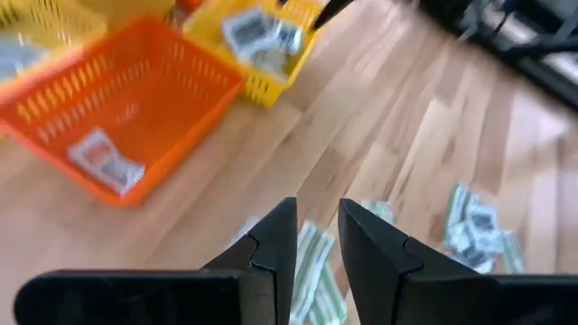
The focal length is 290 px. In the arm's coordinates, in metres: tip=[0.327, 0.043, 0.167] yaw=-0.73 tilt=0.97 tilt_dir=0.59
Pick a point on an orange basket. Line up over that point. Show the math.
Orange basket: at (141, 86)
Going straight down, the gripper lands at: (238, 290)
Gap right in the picture: about -0.118 m
Gap up in the picture: about 0.179 m
Picture right, in the arm's axes = (cos(yaw), sin(yaw)) = (cos(-0.73), sin(-0.73)) = (0.745, -0.667)
Picture up, in the arm's axes = (-sin(yaw), cos(yaw)) = (0.667, 0.745)
Move = gap right * picture right + gap up * picture up = -0.118 * (0.745, -0.667) + 0.179 * (0.667, 0.745) = (0.031, 0.212) m
Goal = tip + move = (0.327, 0.043) + (0.031, 0.212) = (0.358, 0.255) m
Distance to move = sqrt(0.031^2 + 0.212^2) = 0.214 m
Lined up already (within 0.02 m)? 0.214 >= 0.02, so no
